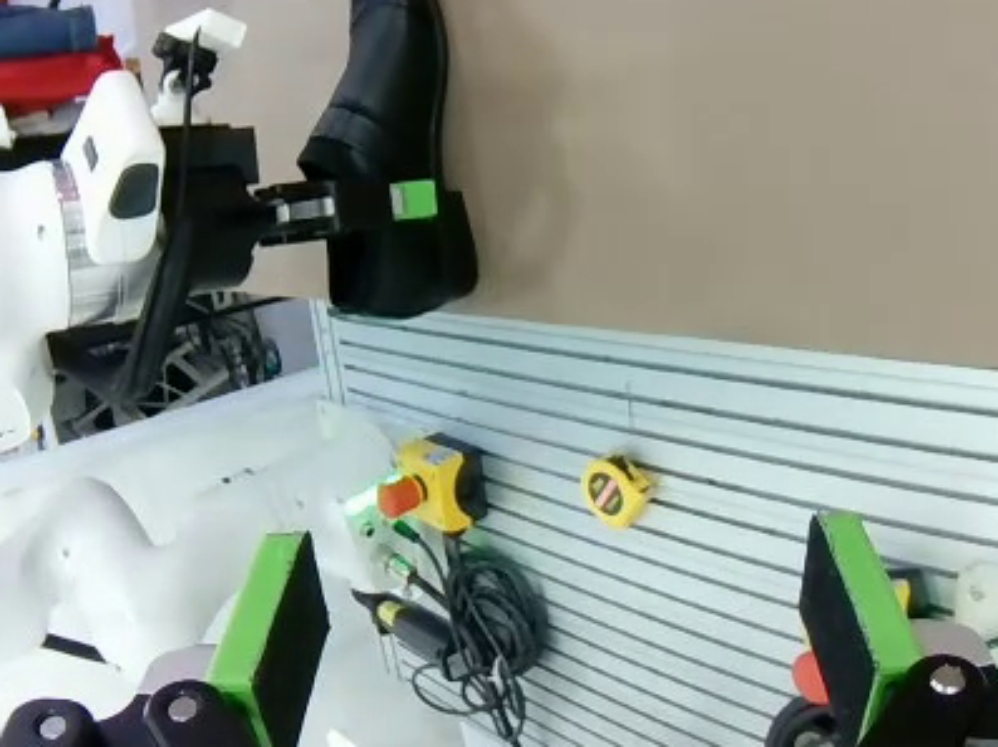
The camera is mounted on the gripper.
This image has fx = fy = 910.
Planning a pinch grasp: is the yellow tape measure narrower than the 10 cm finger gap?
Yes

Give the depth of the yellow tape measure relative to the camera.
75.8 cm

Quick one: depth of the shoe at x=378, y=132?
56.4 cm

